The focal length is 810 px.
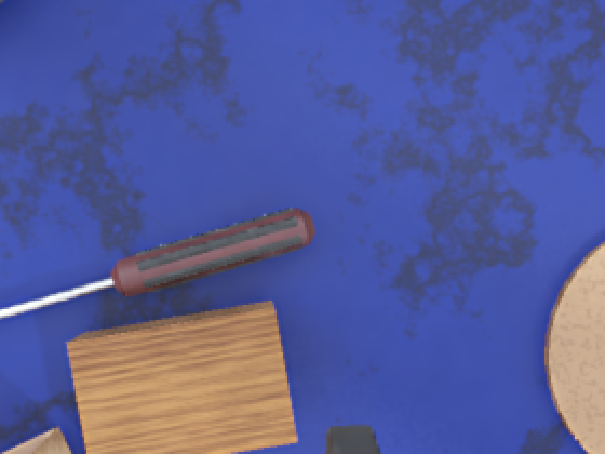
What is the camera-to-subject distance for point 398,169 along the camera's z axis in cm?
28.6

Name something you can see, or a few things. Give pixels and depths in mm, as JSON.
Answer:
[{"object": "block", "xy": [182, 388], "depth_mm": 252}, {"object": "screwdriver", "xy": [176, 262], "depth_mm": 267}]

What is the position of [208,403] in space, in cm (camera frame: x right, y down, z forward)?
(-3.0, 5.6, 25.3)

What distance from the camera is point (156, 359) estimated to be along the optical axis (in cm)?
25.2

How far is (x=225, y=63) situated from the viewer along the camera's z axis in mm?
283

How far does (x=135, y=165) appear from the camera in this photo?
280 millimetres

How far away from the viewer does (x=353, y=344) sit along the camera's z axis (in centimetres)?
28.4

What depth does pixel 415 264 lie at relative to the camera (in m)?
0.286

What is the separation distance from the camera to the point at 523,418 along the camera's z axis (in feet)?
0.945

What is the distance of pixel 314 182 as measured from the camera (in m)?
0.284

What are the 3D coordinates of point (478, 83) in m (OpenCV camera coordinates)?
(0.060, -0.049, 0.289)
